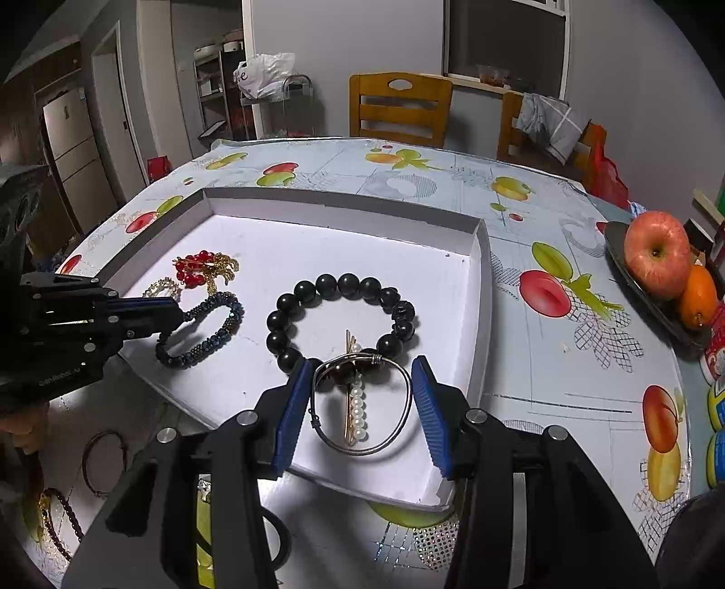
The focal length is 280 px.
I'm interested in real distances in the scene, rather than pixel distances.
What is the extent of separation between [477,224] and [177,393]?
0.783 feet

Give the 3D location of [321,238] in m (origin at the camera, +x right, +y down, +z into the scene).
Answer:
(-0.033, -0.052, 0.239)

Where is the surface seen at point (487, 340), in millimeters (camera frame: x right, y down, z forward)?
(60, 20, 120)

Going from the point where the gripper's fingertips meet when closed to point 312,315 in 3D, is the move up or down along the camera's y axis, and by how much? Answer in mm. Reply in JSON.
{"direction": "up", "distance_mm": 25}

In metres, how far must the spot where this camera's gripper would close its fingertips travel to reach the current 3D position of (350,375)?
0.011

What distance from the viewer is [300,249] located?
0.750 ft

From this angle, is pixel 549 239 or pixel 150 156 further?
pixel 150 156

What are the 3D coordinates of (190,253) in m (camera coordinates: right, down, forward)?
(-0.165, -0.043, 0.235)

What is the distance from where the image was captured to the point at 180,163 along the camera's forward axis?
6.139ft

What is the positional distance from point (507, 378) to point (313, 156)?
1.379 feet

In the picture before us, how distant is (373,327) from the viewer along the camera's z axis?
6.77 inches

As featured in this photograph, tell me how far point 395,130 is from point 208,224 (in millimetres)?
1007

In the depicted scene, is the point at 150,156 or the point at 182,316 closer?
the point at 182,316

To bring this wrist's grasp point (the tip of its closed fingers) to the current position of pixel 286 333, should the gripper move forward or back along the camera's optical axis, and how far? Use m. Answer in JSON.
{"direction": "forward", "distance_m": 0.041}

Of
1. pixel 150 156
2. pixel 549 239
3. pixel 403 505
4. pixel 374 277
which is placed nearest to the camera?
pixel 403 505

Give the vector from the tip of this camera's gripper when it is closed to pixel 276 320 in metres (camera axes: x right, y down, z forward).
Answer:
(-0.051, -0.023, 0.033)

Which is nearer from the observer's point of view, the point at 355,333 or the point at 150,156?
the point at 355,333

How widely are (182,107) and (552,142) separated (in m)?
2.612

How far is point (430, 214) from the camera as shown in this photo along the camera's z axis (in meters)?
0.207

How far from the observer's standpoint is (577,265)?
21.8 cm

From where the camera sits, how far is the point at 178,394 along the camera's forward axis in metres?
0.137

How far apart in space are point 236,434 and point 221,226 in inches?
10.02

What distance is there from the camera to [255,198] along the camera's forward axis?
0.833ft

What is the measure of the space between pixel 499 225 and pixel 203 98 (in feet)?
8.904

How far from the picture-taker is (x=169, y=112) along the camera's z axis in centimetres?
151.1

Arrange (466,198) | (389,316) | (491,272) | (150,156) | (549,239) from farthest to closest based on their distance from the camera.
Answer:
(150,156) > (466,198) > (549,239) > (389,316) > (491,272)

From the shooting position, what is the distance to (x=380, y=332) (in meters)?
0.169
